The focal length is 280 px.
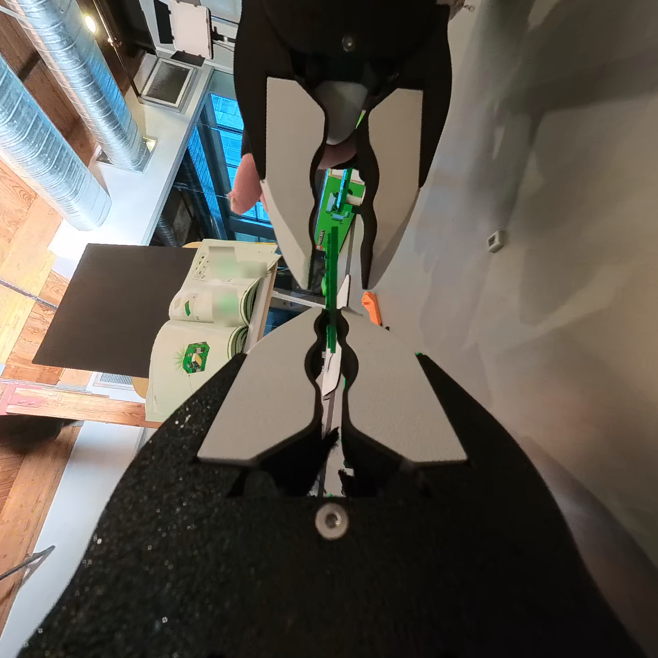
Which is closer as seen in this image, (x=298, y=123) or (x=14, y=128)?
(x=298, y=123)

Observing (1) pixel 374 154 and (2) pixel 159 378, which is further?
(2) pixel 159 378

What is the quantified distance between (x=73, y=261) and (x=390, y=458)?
12.407 feet

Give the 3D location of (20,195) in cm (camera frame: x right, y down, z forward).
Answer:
(-281.6, -122.1, 251.9)

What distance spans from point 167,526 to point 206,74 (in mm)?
5001

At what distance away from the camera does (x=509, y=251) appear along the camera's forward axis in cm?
13.1

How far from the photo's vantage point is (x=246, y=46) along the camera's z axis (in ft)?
0.38

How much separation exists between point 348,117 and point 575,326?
0.470ft

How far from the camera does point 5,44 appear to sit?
2230 millimetres

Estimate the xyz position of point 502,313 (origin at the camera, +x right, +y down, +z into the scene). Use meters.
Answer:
(0.080, -0.007, 0.127)

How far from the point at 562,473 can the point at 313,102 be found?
0.567ft

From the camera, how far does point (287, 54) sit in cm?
11.8

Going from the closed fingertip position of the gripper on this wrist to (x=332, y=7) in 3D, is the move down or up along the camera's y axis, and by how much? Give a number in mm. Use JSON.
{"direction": "up", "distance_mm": 122}

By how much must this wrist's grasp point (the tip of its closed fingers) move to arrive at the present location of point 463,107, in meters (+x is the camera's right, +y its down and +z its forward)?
(0.097, -0.152, 0.057)

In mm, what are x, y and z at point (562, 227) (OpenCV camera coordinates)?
(89, -39, 105)

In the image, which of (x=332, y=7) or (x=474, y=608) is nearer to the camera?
(x=474, y=608)

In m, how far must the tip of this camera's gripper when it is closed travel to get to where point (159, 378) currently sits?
0.47

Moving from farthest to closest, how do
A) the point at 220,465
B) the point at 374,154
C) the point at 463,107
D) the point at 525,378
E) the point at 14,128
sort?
the point at 14,128 → the point at 463,107 → the point at 374,154 → the point at 525,378 → the point at 220,465

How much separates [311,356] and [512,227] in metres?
0.12

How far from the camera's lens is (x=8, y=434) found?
9.155 ft

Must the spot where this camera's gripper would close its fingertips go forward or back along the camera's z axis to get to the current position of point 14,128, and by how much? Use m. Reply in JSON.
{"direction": "forward", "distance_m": 1.661}

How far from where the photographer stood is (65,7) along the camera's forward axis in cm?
192.2

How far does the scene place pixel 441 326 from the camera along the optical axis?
0.18 metres

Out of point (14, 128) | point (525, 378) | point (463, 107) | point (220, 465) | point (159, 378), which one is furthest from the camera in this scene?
point (14, 128)

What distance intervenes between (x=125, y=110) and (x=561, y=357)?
151.99 inches

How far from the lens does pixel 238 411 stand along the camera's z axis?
0.245 feet

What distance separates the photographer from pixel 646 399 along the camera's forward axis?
7.2cm
